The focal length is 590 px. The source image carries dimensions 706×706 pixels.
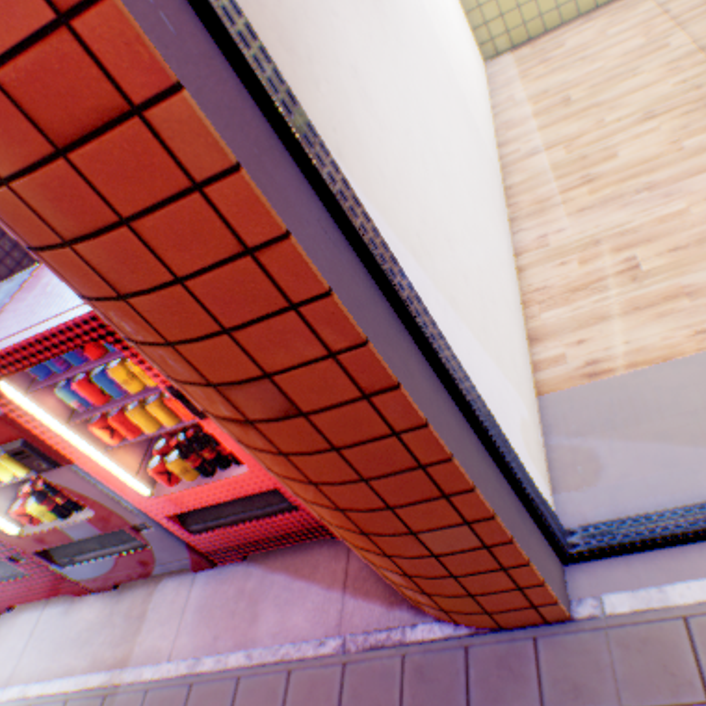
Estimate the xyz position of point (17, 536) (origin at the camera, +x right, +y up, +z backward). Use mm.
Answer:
(-2127, -1154, -4110)

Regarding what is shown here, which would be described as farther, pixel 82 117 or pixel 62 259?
pixel 62 259

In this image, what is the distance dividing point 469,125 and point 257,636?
13.3 ft

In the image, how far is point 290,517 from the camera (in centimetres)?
364

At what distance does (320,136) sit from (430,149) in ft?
4.99

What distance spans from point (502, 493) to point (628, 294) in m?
2.20

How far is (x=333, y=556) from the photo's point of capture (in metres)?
3.77

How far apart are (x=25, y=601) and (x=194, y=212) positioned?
15.1 ft

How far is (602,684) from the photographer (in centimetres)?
255

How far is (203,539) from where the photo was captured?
394 cm

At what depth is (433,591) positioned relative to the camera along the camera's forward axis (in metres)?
2.76

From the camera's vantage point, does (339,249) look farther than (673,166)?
No

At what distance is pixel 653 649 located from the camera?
8.30ft

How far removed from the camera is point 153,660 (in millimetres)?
3990

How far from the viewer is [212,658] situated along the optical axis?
3.75 meters

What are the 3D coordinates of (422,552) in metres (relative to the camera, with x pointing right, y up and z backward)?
(0.29, -0.80, -2.46)

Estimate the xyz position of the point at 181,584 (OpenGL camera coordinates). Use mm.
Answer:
(-1151, -1563, -4305)

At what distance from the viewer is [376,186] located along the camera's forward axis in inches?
84.5

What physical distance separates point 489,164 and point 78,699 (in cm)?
504

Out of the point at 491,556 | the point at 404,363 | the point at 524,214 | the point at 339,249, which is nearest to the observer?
the point at 339,249

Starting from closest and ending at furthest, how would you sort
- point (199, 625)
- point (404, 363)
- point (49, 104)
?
point (49, 104)
point (404, 363)
point (199, 625)

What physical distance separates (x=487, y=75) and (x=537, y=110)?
1.76 metres

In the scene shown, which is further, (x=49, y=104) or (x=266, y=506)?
(x=266, y=506)
